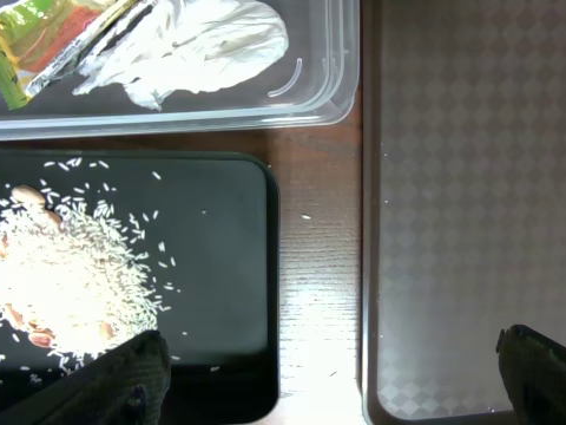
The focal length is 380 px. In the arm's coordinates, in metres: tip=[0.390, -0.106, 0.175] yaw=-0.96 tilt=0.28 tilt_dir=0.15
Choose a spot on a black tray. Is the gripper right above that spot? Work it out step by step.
Black tray: at (214, 196)
Where the gripper would land: (297, 208)
Error right in the picture ~ -0.056 m
Error up in the picture ~ 0.009 m
Picture right, in the arm's axes = (cos(yaw), sin(yaw)) = (cos(-0.96), sin(-0.96)) = (0.574, -0.819)
Picture up, in the arm's axes = (-sin(yaw), cos(yaw)) = (0.819, 0.574)
Move = error right * picture right + error up * picture up = -0.056 * (0.574, -0.819) + 0.009 * (0.819, 0.574) = (-0.025, 0.051) m
Target = tip + move = (0.390, -0.106) + (-0.025, 0.051) = (0.365, -0.055) m
Distance to move = sqrt((-0.025)**2 + 0.051**2) = 0.057 m
Lined up (within 0.02 m)? 0.057 >= 0.02, so no
